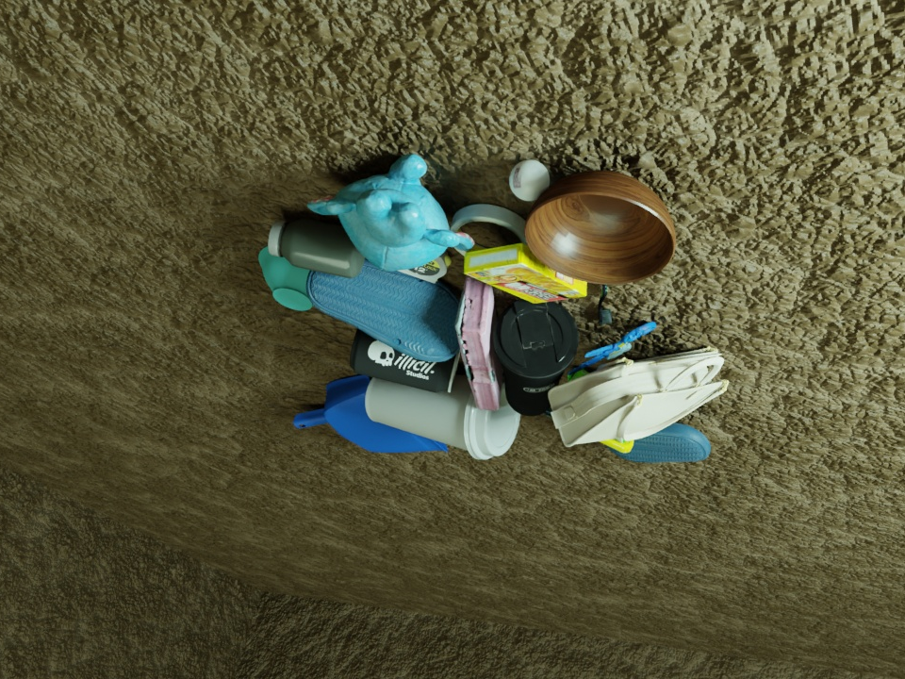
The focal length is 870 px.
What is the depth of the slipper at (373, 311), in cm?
109.9
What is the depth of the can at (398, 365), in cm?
122.4
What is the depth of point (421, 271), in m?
1.046
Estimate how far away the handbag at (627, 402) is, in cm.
107.2
